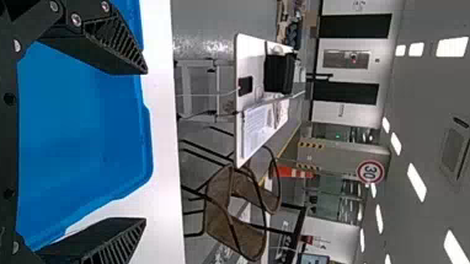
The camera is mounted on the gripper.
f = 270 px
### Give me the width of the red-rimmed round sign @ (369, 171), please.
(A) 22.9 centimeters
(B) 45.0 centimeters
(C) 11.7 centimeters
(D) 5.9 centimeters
(B) 45.0 centimeters

